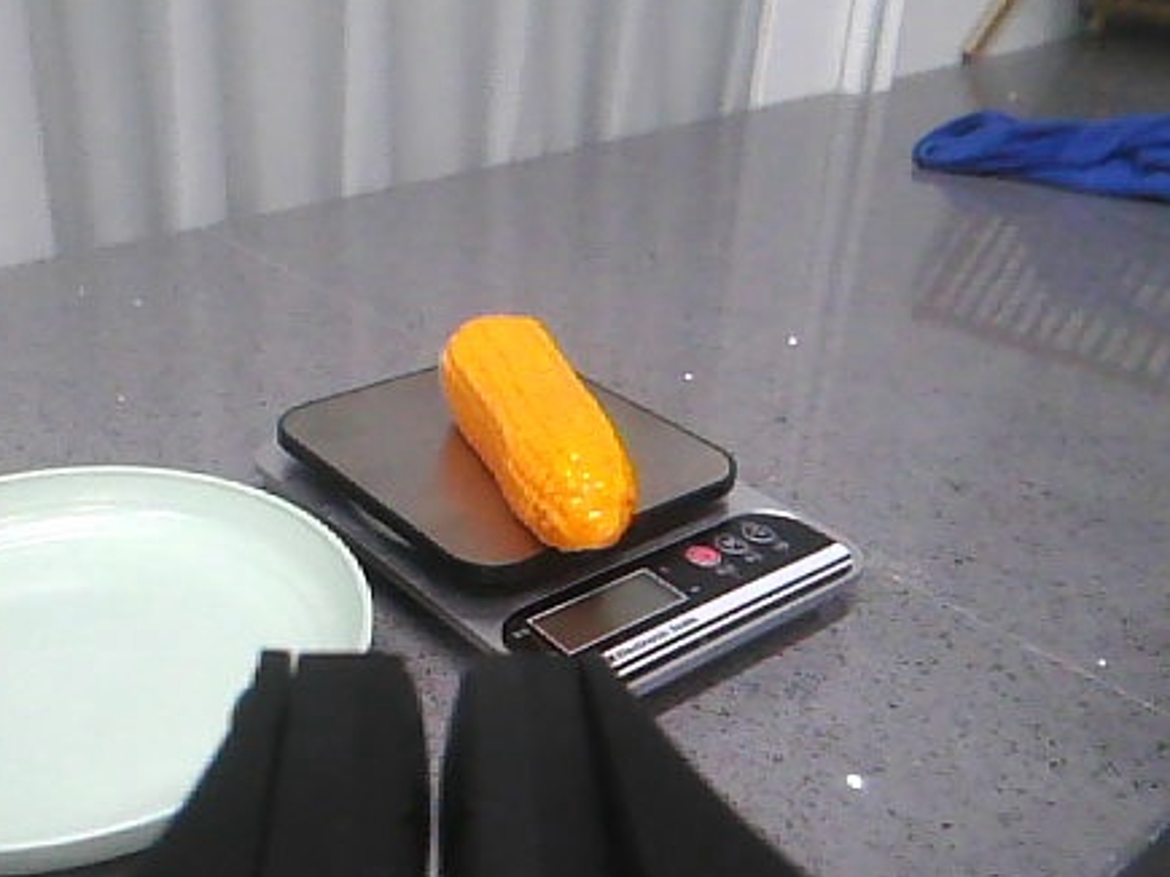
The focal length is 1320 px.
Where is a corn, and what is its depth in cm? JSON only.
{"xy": [525, 407], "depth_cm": 46.0}
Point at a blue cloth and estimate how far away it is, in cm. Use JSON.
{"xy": [1147, 157], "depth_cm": 93.4}
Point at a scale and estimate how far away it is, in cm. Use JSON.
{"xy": [716, 566], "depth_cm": 45.8}
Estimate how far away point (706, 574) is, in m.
0.455
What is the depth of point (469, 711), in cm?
10.6
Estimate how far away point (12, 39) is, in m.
0.725
